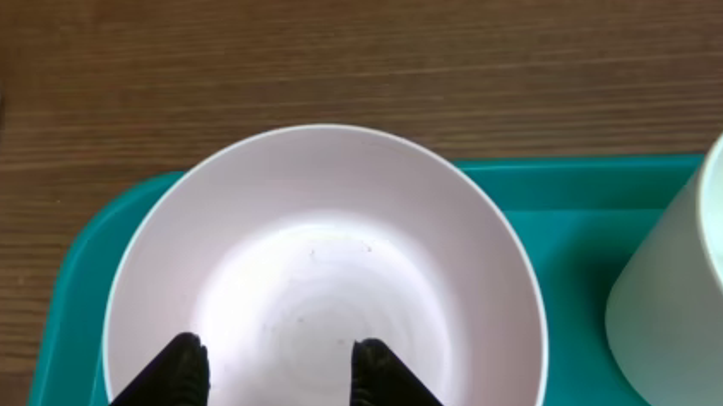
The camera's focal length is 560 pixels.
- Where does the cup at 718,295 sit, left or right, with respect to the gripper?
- right
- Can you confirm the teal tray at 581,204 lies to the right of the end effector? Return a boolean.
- true
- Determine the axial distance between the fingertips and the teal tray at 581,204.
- 0.102 meters
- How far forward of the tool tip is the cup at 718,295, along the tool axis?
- 0.013 meters
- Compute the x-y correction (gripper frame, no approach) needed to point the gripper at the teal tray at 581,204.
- 0.109 meters to the right / 0.028 meters down
